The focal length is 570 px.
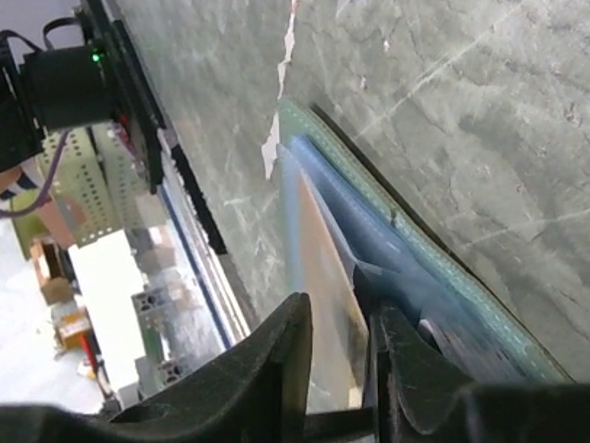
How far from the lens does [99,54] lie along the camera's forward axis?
0.464 m

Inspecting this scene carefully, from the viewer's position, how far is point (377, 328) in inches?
4.55

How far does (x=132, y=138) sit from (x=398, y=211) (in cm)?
37.6

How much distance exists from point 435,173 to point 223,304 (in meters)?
0.282

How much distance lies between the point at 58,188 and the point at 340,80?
0.910 m

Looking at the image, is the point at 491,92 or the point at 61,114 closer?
the point at 491,92

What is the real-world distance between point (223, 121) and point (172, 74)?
0.087m

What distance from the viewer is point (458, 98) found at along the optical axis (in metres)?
0.110

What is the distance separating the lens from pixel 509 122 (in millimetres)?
99

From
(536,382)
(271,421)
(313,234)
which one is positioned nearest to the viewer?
(271,421)

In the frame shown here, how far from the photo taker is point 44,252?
3.062 meters

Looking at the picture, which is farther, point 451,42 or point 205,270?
point 205,270

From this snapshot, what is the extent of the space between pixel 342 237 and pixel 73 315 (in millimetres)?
3127

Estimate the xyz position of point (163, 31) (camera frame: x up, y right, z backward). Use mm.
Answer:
(104, -71, -325)

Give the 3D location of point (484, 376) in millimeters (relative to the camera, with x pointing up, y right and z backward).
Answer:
(-31, 37, -109)

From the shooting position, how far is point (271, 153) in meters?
0.219

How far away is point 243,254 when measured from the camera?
0.302 m

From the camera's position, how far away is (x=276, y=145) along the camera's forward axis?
0.685 feet

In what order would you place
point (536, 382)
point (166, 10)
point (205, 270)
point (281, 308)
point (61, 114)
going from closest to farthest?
1. point (536, 382)
2. point (281, 308)
3. point (166, 10)
4. point (205, 270)
5. point (61, 114)

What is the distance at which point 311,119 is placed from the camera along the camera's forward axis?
0.532 ft

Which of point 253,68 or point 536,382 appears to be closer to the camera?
point 536,382

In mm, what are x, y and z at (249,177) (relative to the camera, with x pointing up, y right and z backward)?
(19, -19, -253)

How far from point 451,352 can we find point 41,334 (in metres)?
3.277
